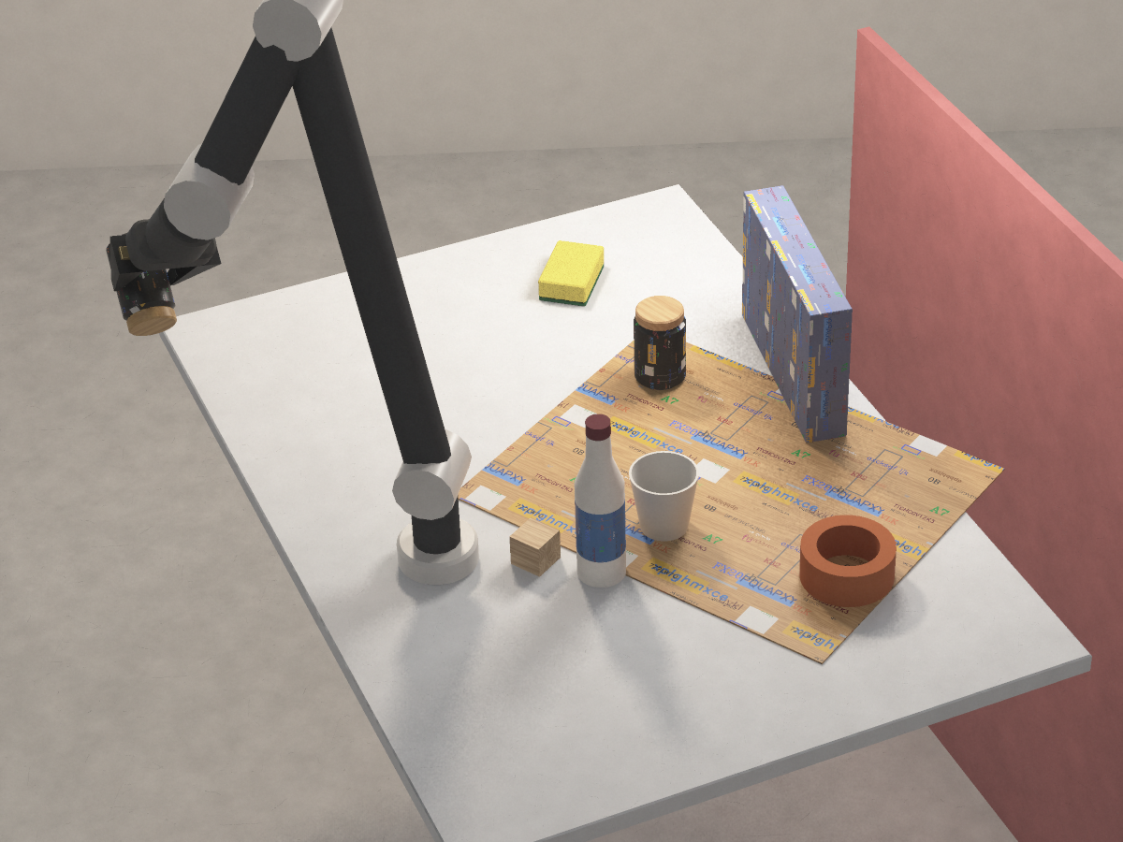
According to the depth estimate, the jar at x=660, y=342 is 354 cm from the camera.
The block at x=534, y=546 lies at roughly 328 cm from the camera.
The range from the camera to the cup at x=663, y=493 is 329 cm.
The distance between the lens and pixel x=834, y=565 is 323 cm.
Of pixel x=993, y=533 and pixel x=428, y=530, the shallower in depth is pixel x=428, y=530.
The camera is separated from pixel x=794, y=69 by 574 cm.
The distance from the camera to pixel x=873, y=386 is 426 cm.
